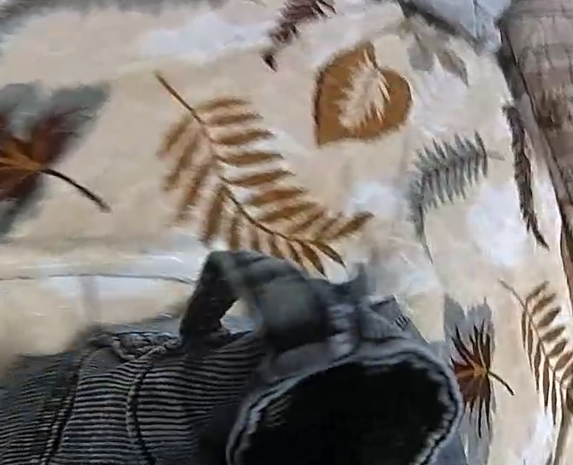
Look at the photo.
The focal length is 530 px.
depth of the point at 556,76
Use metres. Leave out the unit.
0.652
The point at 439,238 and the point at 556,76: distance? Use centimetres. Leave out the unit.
39.7
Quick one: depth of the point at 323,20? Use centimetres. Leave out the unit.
48.5
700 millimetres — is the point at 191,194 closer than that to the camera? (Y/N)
Y
